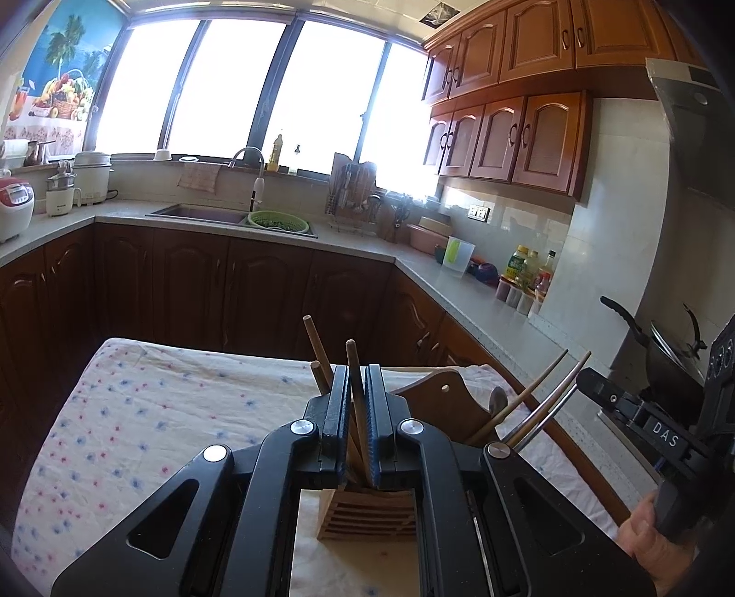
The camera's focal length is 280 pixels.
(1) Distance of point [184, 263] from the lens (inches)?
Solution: 41 inches
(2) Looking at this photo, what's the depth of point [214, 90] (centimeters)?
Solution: 129 centimeters
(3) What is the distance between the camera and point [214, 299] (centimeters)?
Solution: 114 centimeters
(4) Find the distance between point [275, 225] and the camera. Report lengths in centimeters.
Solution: 126 centimeters
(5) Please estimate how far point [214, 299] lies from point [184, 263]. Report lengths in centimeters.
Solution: 21 centimeters
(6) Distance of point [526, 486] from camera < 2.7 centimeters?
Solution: no
